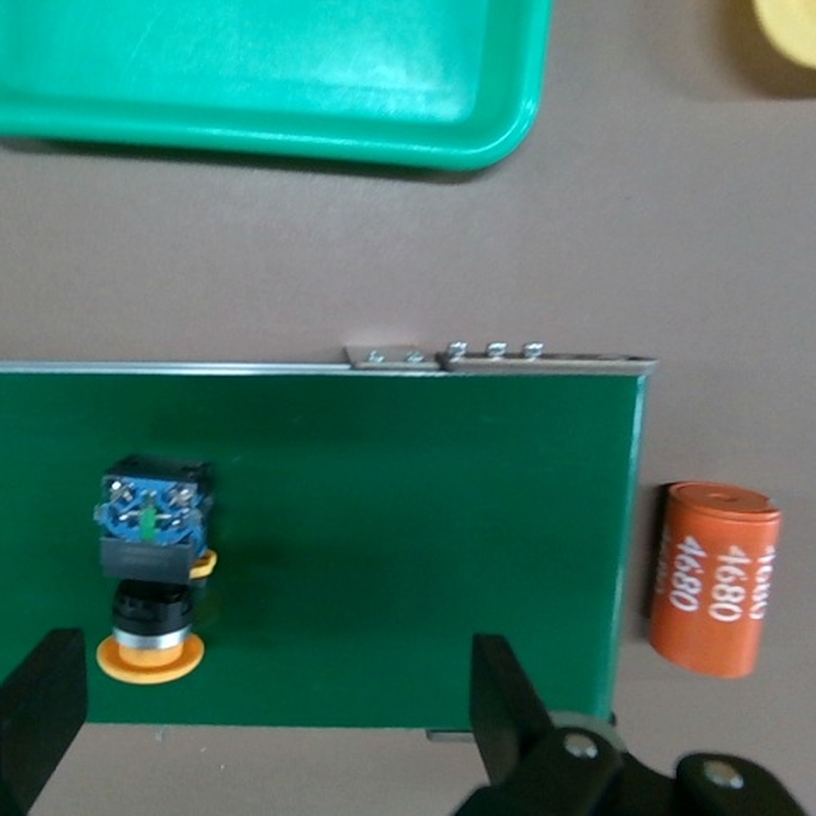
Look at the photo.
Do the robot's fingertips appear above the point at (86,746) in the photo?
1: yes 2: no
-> 1
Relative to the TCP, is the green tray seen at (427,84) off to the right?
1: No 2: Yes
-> 2
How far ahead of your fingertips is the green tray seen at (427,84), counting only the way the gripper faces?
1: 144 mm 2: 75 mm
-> 1
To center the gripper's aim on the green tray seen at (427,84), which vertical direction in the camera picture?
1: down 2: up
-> 2
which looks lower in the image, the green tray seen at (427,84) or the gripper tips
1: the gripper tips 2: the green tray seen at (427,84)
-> 1
